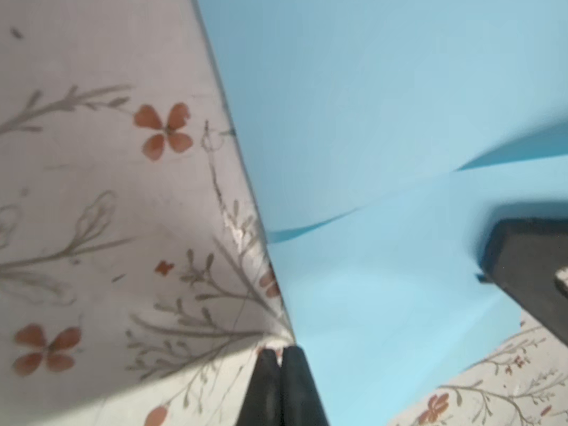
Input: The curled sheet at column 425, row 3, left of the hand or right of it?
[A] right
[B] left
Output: [A] right
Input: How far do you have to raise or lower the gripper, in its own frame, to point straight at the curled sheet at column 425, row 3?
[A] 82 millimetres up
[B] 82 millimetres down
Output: [A] 82 millimetres up
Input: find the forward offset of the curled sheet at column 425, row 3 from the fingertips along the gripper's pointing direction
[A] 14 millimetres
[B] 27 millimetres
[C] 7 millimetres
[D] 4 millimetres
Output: [B] 27 millimetres
